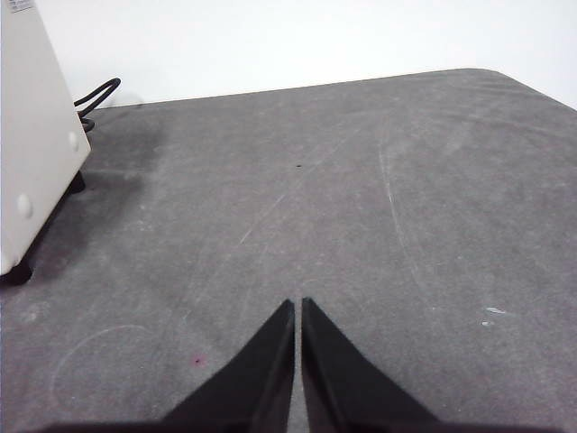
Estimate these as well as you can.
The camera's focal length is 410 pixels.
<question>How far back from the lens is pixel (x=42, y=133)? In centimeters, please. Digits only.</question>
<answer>35.0</answer>
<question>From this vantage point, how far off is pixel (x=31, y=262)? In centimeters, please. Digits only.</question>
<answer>33.9</answer>
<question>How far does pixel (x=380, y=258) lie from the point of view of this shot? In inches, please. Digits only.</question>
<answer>12.5</answer>
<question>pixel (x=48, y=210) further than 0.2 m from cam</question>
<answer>Yes.</answer>
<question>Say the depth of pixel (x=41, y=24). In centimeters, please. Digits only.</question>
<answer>36.6</answer>
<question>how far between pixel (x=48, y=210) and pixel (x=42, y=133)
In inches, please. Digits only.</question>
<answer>2.7</answer>
